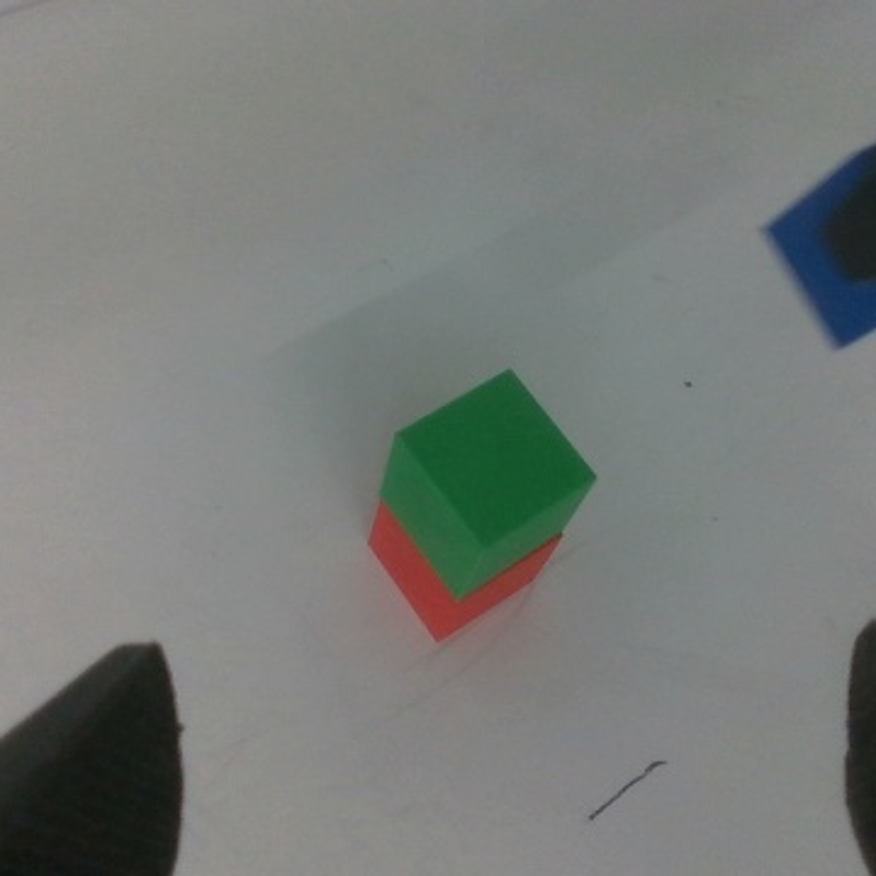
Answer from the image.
to point at the blue cube at (x=823, y=251) how must the gripper move in left right and up down
Answer: right: 9.3 cm, up: 0.9 cm
Along the approach direction, how far must the gripper still advance to reach the blue cube at (x=823, y=251)?
Answer: 21.3 cm
